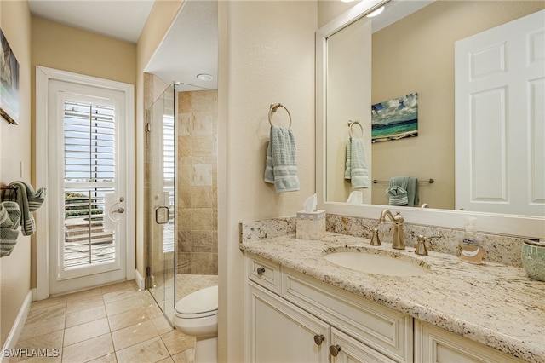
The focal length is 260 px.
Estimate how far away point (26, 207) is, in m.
1.479
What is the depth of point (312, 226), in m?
1.365
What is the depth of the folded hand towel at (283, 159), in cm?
133.1
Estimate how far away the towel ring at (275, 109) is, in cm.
140.6
